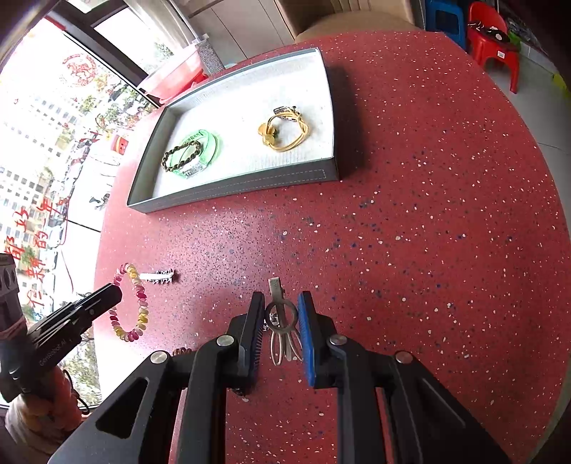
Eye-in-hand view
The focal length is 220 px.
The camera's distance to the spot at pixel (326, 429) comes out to 13.6cm.
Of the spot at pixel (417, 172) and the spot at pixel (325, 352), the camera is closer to the spot at pixel (325, 352).
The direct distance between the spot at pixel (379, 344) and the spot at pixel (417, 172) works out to 15.2cm.
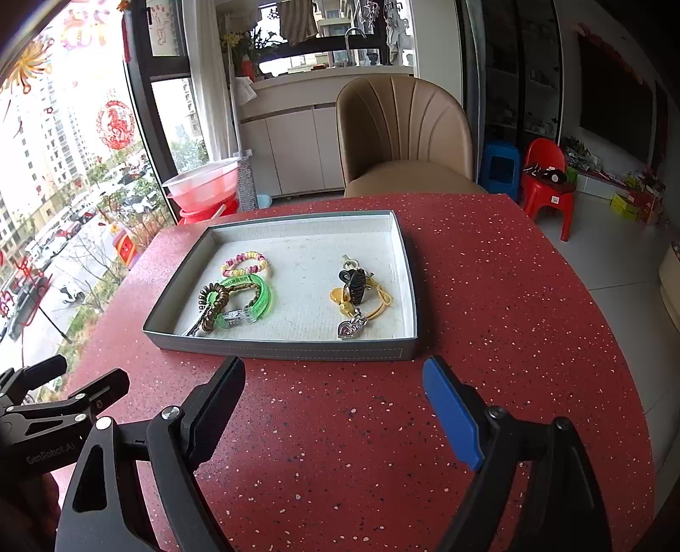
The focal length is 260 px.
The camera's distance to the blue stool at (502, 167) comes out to 133.2cm.
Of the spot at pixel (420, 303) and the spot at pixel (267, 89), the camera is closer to the spot at pixel (420, 303).
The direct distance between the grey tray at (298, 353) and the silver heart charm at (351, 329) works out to 5.7cm.
